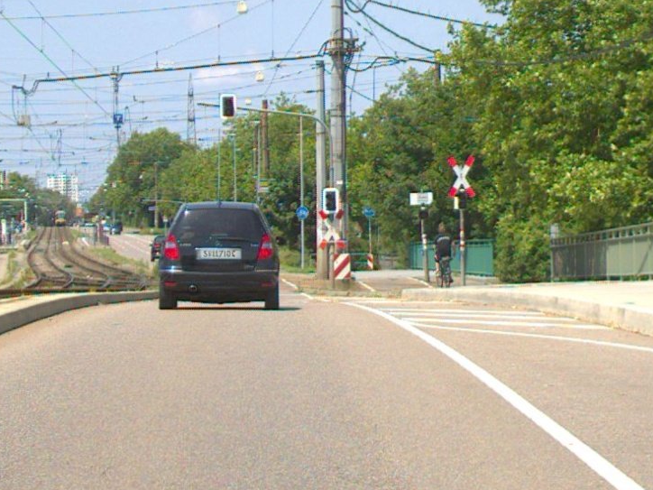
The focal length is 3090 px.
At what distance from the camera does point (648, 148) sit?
246 ft

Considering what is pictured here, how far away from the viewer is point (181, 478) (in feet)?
49.3

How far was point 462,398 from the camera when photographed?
20948 mm

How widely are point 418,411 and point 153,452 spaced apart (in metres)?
3.49

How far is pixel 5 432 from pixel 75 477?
2.61 meters

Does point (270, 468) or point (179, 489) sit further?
point (270, 468)

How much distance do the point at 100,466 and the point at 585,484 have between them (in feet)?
8.29

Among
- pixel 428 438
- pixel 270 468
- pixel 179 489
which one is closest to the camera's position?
pixel 179 489

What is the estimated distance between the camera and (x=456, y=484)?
1478 cm

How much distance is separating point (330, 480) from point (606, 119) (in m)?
62.8

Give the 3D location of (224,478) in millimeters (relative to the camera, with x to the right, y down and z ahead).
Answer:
(-496, 1130, 15058)

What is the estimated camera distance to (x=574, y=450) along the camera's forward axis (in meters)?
16.6

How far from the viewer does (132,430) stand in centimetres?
1770

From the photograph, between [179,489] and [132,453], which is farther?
[132,453]

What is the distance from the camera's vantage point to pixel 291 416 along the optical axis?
1907cm

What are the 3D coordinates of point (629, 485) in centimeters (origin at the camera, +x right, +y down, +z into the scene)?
(145, 114, 1485)

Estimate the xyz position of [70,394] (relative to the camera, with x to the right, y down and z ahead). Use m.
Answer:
(-1.74, 1.01, 21.00)

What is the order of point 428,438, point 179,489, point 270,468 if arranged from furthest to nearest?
1. point 428,438
2. point 270,468
3. point 179,489

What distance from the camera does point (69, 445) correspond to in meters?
16.7

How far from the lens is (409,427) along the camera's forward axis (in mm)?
18127

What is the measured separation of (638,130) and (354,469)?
6225cm

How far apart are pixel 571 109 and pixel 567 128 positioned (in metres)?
1.11
